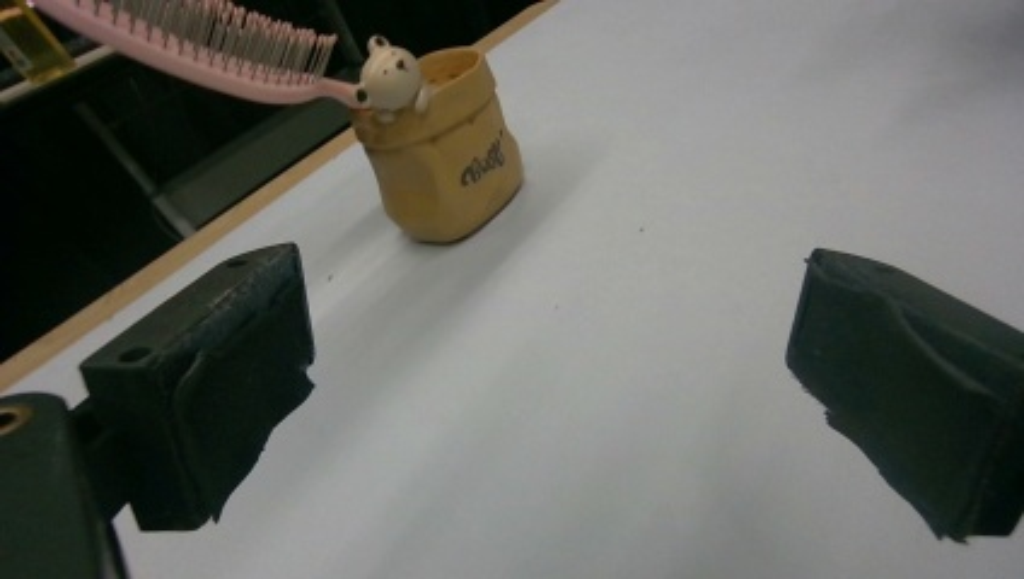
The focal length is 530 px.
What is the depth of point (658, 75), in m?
0.372
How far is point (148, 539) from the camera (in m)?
0.203
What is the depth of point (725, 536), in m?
0.144
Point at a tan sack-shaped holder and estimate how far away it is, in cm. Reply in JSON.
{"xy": [445, 160], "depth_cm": 26.1}
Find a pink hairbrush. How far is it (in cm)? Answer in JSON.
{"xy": [228, 49], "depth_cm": 20.7}
